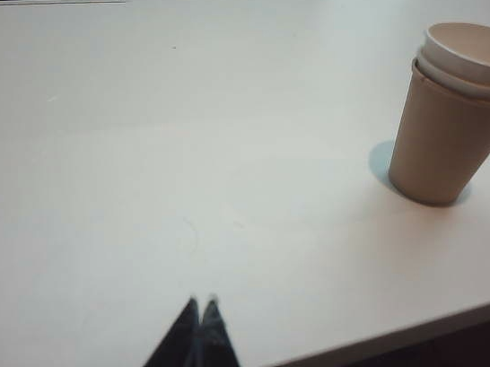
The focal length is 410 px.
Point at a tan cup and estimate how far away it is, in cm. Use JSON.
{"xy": [455, 117], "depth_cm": 25.4}
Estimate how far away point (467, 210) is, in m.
0.303
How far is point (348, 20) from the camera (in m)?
0.611
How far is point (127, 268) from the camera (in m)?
0.242
